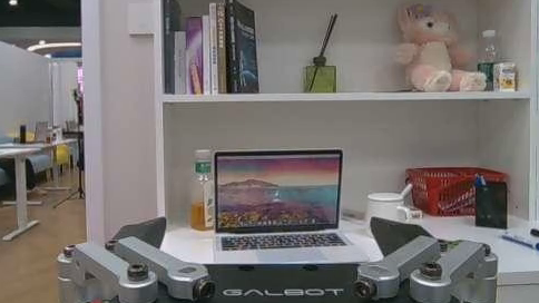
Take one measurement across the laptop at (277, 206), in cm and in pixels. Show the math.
Actual size ≈ 28.6 cm
Opposite edges: (215, 208), (339, 206)
Apparent size = √((339 − 215)² + (208 − 206)²) = 124 px
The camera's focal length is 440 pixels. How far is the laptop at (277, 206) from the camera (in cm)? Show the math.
Distance from the camera = focal length × actual size ÷ apparent size = 440 × 28.6 ÷ 124 = 101.5 cm
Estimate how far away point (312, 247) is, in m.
0.90
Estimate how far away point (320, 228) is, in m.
1.02
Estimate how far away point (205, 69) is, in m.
1.11
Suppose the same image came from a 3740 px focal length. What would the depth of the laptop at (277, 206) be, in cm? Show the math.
Distance from the camera = focal length × actual size ÷ apparent size = 3740 × 28.6 ÷ 124 = 862.6 cm
